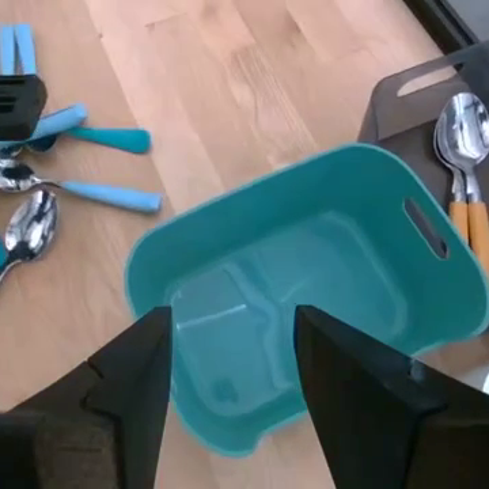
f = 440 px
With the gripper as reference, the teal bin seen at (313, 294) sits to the right.
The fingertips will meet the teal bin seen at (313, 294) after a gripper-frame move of 8.5 cm right, 9.8 cm down and 21.4 cm forward.
